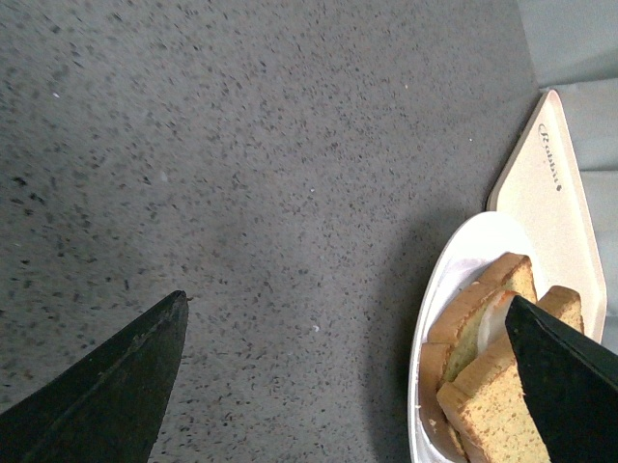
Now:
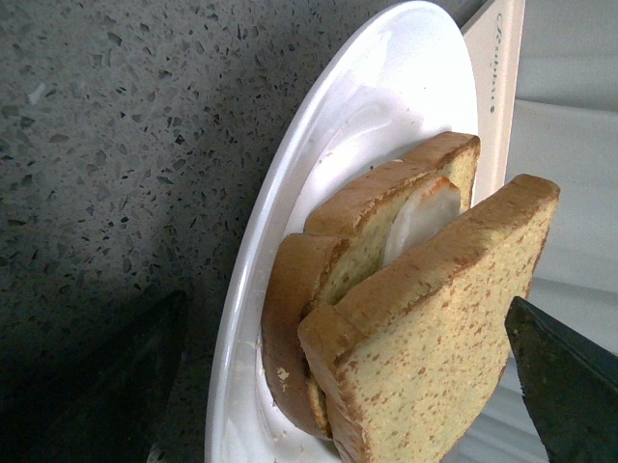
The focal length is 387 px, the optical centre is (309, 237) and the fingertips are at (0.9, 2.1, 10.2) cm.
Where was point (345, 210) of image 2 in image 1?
[448, 327]
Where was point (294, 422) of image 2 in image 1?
[444, 453]
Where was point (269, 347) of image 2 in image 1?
[422, 408]
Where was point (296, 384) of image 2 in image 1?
[441, 427]
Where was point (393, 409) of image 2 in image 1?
[501, 439]
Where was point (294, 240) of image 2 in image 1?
[424, 348]
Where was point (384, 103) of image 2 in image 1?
[465, 260]
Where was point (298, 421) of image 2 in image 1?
[447, 451]
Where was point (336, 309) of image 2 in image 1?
[453, 384]
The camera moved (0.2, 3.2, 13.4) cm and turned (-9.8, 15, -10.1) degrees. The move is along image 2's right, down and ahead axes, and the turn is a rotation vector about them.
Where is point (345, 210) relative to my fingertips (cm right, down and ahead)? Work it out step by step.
Same point in image 1: (448, 327)
Lens distortion: small
With the camera's turn undone = (448, 327) rotated by (9.8, -15, 10.1) degrees = (329, 269)
Disparity in y = 269 − 210 = 59 px
Pixels from centre = 269 − 237 = 32 px
Depth = (focal length × move down − pixels from centre × move ahead) / disparity = (387 × 3.2 − 32 × 13.4) / 59 = (1238.4 − 428.8) / 59 = 809.6 / 59 = 13.7 cm
Right of the camera = (x − centre x) × depth / focal length = (345 − 309) × 13.7 / 387 = 1.3 cm
Down from the camera = (y − centre y) × depth / focal length = (210 − 237) × 13.7 / 387 = -1.0 cm
From the fingertips = (right, down, depth) − fingertips = (1.3, -1.0, 13.7) − (0.9, 2.1, 10.2) = (0.4, -3.1, 3.5) cm
If I closed now, would that point be between the fingertips? no
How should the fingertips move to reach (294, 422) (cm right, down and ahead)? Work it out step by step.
Same point in image 1: (444, 453)
Lens distortion: too large to triangulate
Depth by eye ≈ 14.8 cm
Right of the camera = (x − centre x) × depth / focal length = (294 − 309) × 14.8 / 387 = -0.6 cm
Down from the camera = (y − centre y) × depth / focal length = (422 − 237) × 14.8 / 387 = 7.1 cm
From the fingertips = (right, down, depth) − fingertips = (-0.6, 7.1, 14.8) − (0.9, 2.1, 10.2) = (-1.5, 5.0, 4.6) cm
If I closed now, would that point be between the fingertips? no
